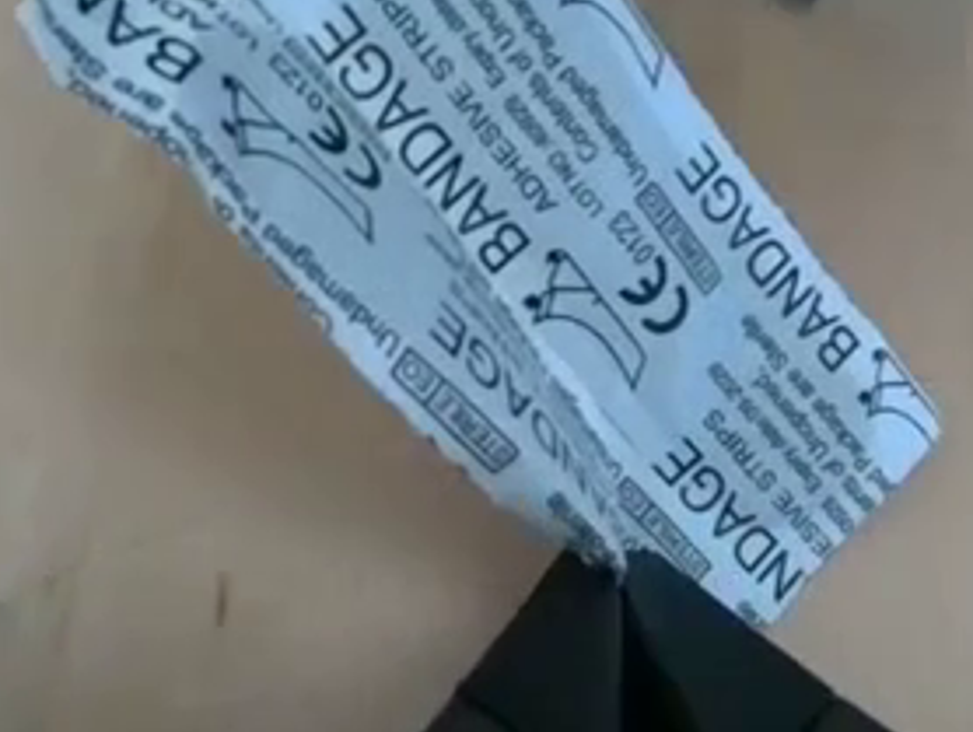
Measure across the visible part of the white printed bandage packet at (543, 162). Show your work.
True size ≈ 4.0 cm
Edge pixels: (352, 360), (659, 43)
Apparent size = √((659 − 352)² + (360 − 43)²) = 441 px
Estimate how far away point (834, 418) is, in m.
0.12
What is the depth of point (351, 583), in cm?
10.5
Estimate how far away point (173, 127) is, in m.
0.09
